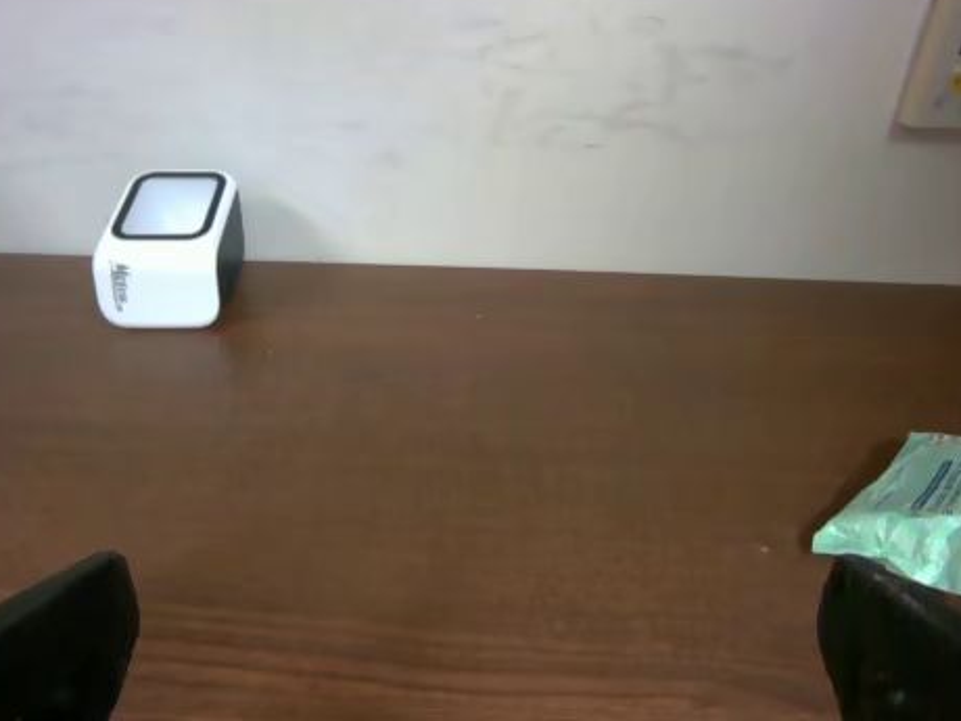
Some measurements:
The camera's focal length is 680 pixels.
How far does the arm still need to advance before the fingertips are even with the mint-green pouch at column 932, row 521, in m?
The mint-green pouch at column 932, row 521 is 0.170 m ahead.
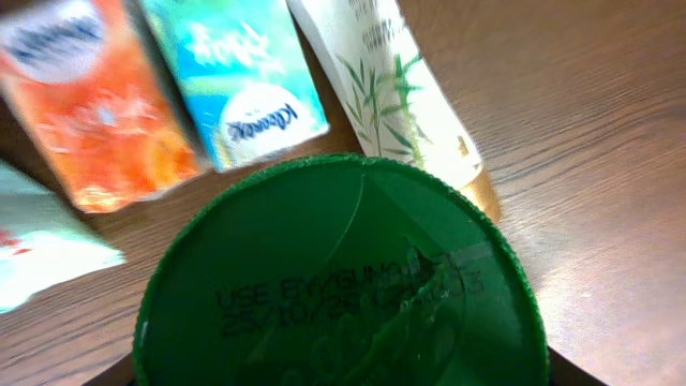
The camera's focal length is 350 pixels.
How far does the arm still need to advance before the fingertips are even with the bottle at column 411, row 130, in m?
The bottle at column 411, row 130 is 0.067 m ahead.
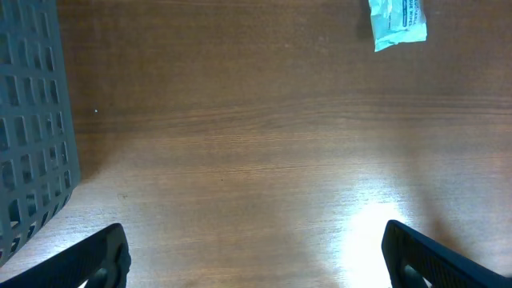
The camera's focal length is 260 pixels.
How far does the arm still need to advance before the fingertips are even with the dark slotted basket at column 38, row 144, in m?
The dark slotted basket at column 38, row 144 is 0.176 m ahead.
